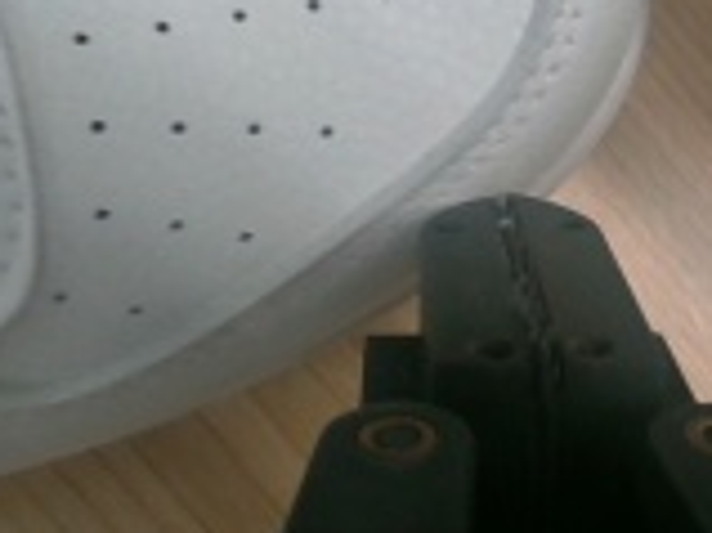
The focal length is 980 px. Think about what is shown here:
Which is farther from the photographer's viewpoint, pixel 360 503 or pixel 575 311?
pixel 575 311

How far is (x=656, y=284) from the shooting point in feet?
0.51

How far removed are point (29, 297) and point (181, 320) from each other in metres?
0.02

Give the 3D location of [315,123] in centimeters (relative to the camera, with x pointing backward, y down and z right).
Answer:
(-10.9, -1.6, -0.4)

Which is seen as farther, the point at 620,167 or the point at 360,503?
the point at 620,167

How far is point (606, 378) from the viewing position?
0.259 feet

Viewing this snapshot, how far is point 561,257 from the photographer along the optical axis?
9.7 cm

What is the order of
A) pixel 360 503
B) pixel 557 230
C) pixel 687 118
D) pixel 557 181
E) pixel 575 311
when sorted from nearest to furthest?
1. pixel 360 503
2. pixel 575 311
3. pixel 557 230
4. pixel 557 181
5. pixel 687 118

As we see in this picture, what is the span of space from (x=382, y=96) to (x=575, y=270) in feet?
0.10

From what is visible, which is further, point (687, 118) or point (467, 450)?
point (687, 118)

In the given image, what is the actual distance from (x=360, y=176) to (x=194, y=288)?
0.073 feet

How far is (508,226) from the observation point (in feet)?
0.37

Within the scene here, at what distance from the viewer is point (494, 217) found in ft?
0.38

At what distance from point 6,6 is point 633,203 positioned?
0.10 m

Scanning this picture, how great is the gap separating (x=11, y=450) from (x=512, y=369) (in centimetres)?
7.9

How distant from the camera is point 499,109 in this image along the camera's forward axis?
0.12 m

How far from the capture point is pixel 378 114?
4.38 inches

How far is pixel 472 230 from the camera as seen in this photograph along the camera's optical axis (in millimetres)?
108

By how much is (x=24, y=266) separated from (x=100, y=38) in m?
0.02

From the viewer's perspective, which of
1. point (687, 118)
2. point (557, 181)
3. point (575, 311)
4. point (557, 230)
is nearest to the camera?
point (575, 311)

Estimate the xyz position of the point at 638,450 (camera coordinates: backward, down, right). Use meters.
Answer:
(-0.072, 0.014, 0.021)

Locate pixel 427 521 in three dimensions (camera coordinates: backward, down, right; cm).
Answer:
(-6.4, 1.6, 0.5)

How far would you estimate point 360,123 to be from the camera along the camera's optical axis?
0.11 metres
